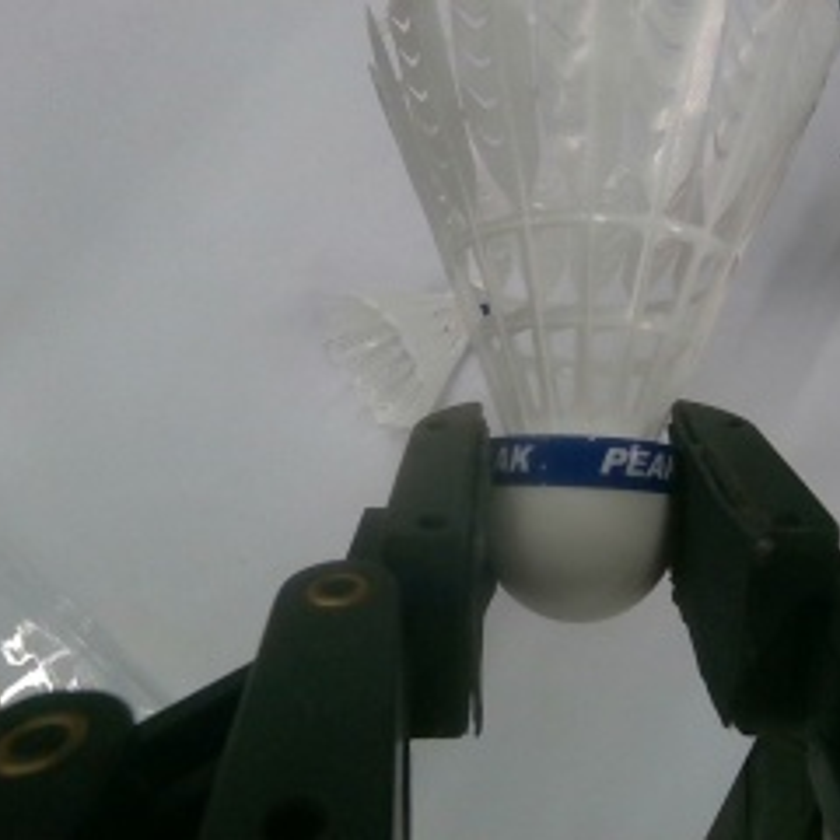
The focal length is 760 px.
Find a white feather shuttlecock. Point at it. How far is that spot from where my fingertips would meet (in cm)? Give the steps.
Where the fingertips would meet: pixel (570, 470), depth: about 11.4 cm
White feather shuttlecock: pixel (397, 337), depth: about 35.8 cm
Ahead = object depth - fingertip depth = 35.8 - 11.4 = 24.4 cm
Right of the fingertips: about -6.1 cm
Down from the fingertips: about -4.6 cm
Straight-line distance = sqrt(ahead^2 + right^2 + down^2) = sqrt(24.4^2 + (-6.1)^2 + (-4.6)^2) = 25.6 cm
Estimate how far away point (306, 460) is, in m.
0.333
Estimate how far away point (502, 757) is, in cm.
32.9
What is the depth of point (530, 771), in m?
0.332
